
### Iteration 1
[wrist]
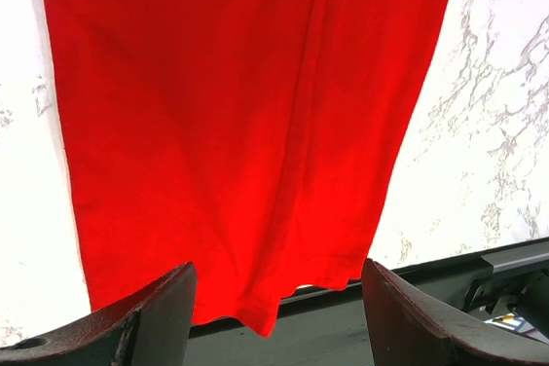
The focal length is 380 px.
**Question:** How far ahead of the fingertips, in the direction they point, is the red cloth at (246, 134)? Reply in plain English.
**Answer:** 10.0 cm more.


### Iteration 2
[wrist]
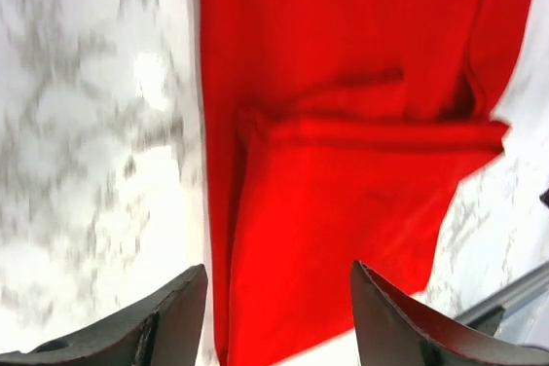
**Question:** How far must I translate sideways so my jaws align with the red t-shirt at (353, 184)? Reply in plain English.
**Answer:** About 4.6 cm right, I think.

